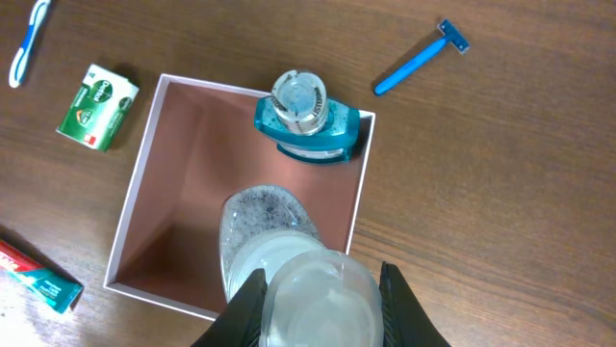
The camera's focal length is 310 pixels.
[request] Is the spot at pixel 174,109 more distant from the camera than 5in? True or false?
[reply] true
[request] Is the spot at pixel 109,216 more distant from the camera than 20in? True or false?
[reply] false
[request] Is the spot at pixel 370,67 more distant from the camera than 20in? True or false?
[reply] false
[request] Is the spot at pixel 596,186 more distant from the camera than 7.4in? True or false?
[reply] true
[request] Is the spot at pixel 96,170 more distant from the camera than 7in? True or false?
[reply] true
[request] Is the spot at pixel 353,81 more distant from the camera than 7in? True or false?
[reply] true
